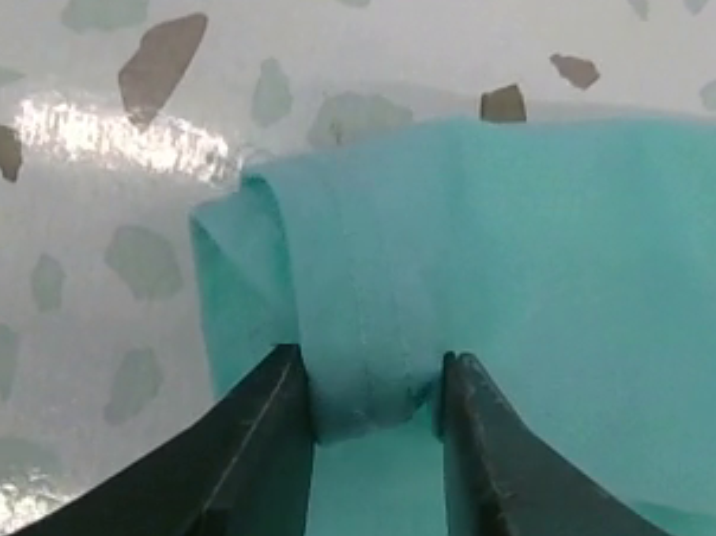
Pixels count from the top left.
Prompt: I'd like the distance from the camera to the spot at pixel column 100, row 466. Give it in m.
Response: Its depth is about 0.198 metres.

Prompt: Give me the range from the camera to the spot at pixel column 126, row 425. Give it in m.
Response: I'd estimate 0.198 metres.

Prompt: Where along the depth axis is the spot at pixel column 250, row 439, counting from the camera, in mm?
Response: The camera is 104 millimetres from the spot at pixel column 250, row 439.

